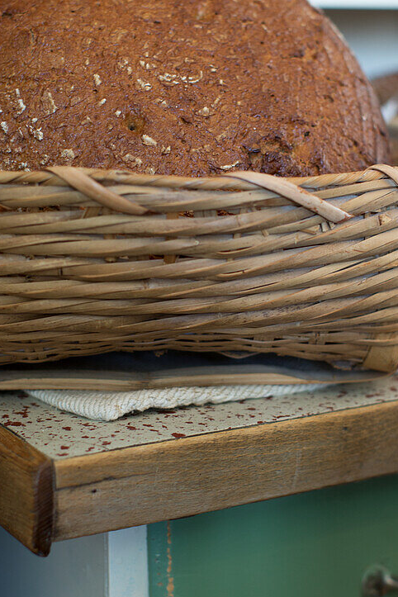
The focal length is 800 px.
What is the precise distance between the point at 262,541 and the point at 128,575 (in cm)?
11

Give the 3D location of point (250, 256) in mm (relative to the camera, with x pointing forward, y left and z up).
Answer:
(535, -35, 28)

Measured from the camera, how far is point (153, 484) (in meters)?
0.54

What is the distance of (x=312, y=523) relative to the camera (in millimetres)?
647

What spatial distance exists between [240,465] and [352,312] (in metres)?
0.14

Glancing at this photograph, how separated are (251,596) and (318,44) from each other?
44 centimetres

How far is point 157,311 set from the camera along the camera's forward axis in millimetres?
540

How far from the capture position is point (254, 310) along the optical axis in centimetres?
55

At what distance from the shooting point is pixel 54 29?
589 millimetres

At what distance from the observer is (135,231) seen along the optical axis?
51 centimetres

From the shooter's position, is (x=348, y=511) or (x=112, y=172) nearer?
(x=112, y=172)

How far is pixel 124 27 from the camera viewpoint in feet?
1.93

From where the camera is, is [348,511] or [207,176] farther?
[348,511]

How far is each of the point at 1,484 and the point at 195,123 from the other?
279 mm

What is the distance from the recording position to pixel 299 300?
1.81ft

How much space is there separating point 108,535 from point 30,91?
32 cm

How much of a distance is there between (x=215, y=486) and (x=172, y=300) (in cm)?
13

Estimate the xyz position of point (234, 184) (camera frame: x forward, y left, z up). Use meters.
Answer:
(0.51, -0.02, 0.07)

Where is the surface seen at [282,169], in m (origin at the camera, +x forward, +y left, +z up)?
(0.57, -0.06, 0.09)

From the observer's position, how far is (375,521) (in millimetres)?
681

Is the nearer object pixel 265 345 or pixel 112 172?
pixel 112 172
